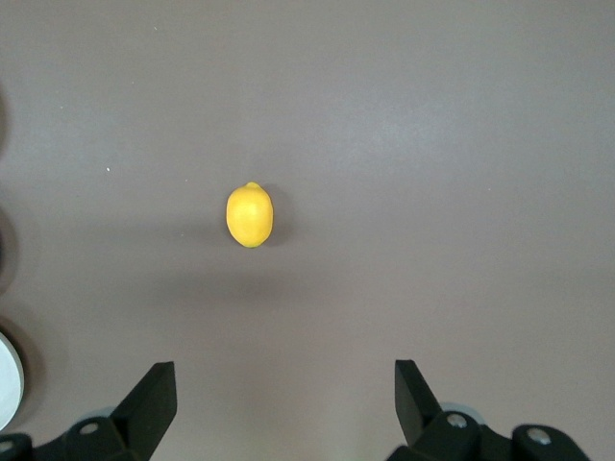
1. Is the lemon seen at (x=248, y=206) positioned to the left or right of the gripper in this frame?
Left
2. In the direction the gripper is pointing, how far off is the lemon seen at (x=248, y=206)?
34.0 cm
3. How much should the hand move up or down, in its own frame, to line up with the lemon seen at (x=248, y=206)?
Up by 5.5 cm
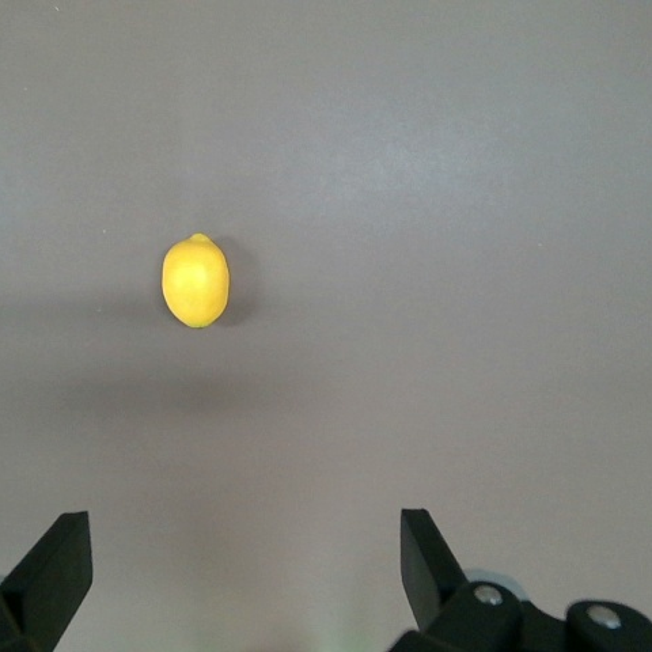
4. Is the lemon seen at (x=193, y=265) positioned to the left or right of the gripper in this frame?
Left
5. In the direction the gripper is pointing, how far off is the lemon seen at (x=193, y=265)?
33.5 cm
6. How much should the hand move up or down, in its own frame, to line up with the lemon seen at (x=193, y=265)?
Up by 7.9 cm
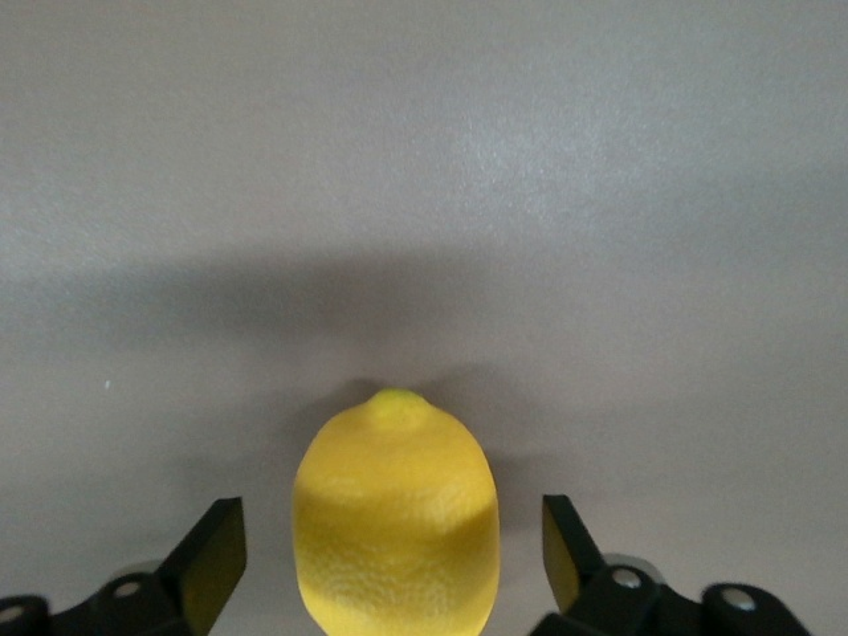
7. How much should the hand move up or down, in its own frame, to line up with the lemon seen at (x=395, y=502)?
Up by 1.6 cm
